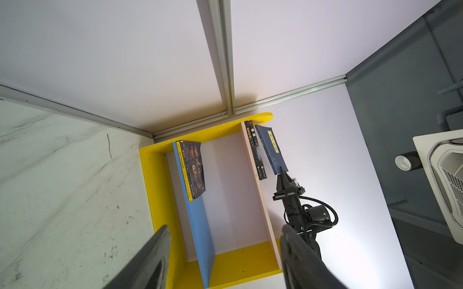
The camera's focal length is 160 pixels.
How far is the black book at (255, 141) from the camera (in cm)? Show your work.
True span ≈ 20.7 cm
Edge pixels: (250, 120), (264, 178)
Span in the image = √((264 − 250)² + (178 − 120)²) = 60 px
Depth = focal length × true span ÷ span in the image = 160 × 20.7 ÷ 60 = 55.2 cm
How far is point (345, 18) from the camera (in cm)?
36.9
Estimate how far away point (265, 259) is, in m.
0.621
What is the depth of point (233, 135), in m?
0.802
